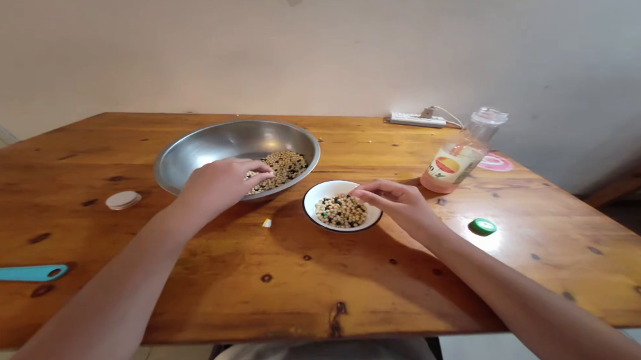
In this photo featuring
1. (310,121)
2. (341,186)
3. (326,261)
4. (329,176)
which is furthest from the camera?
(310,121)

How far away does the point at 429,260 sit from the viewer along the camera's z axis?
283 millimetres

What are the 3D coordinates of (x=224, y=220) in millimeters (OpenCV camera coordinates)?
(-142, 79, 315)

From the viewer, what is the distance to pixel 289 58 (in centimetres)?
56.7

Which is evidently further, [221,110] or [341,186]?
[221,110]

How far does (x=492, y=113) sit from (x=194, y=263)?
1.550ft

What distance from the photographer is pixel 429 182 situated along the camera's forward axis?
0.379m

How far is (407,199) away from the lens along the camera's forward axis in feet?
0.817

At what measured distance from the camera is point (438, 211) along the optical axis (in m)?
0.356

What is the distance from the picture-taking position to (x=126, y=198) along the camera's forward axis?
0.334 m

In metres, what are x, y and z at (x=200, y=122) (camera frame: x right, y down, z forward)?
(-0.366, -0.230, 0.594)

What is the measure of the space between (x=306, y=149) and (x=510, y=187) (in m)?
0.410

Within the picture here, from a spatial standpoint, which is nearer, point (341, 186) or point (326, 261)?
point (326, 261)

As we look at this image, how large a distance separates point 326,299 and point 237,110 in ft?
2.258

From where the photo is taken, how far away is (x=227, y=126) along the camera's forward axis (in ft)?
1.227

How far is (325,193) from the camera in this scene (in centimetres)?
34.3

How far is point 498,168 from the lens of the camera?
1.514 ft

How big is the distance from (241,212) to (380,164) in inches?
12.00

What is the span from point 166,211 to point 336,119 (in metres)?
0.575

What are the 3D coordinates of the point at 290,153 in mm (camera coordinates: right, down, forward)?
(-61, -71, 410)

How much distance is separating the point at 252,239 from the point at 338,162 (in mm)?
264

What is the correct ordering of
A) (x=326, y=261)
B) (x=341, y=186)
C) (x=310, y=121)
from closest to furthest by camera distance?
(x=326, y=261) < (x=341, y=186) < (x=310, y=121)
